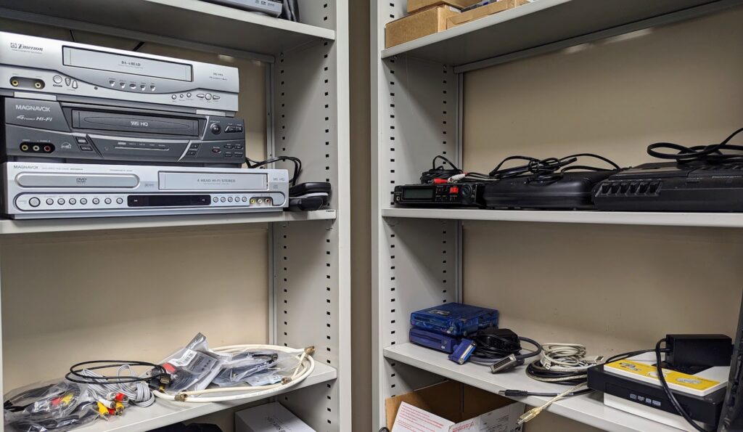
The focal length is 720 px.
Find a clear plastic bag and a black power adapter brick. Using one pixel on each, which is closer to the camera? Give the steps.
Clear plastic bag: pixel (244, 367), depth ≈ 109.0 cm
Black power adapter brick: pixel (699, 350), depth ≈ 92.6 cm
Compare the depths: 92.6 < 109.0
Answer: black power adapter brick
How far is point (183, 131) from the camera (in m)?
0.994
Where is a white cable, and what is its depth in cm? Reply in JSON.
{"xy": [248, 391], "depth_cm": 103.5}
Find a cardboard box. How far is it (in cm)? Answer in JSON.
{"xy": [452, 410], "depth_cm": 128.2}
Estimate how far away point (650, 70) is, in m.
1.062
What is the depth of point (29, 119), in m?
0.888
